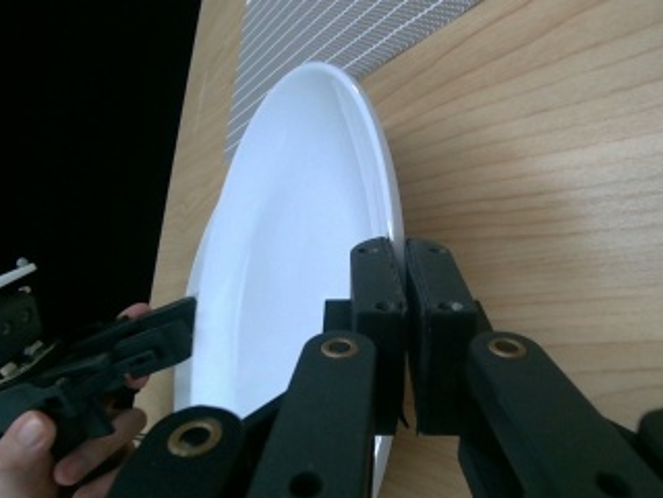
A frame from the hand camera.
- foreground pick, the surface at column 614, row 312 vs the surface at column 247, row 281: The surface at column 614, row 312.
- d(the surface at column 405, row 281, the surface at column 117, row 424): 253 mm.
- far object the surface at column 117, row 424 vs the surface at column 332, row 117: The surface at column 117, row 424.
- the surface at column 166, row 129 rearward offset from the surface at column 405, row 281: 613 mm.
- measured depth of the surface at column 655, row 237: 103 mm.
